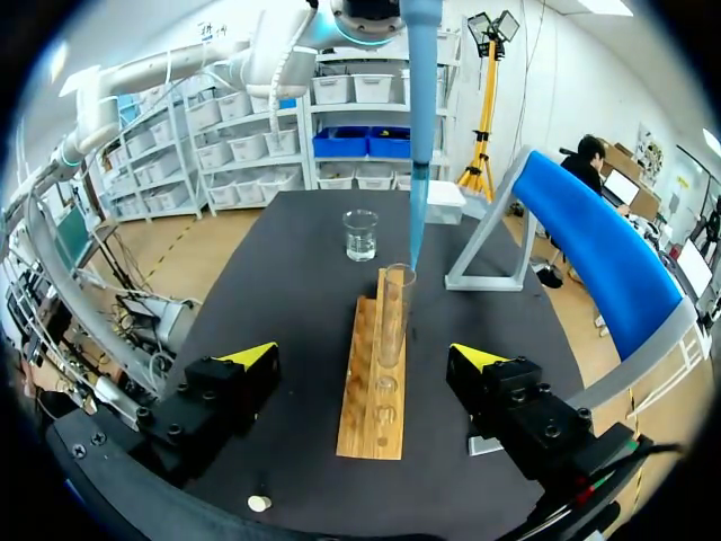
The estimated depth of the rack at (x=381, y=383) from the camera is 21 cm.
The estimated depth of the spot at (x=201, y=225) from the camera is 205 cm.
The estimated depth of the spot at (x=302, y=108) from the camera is 148 cm.
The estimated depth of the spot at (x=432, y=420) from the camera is 24 cm.
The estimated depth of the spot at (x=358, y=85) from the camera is 136 cm.
